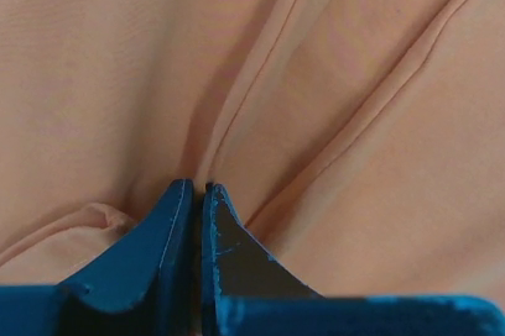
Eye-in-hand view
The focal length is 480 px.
I need to center on the cloth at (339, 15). Shift left or right? Answer: Right
How much further along its pointing direction must the tool tip go to reach the level of the cloth? Roughly is fine. Write numbers in words. Answer: Four centimetres
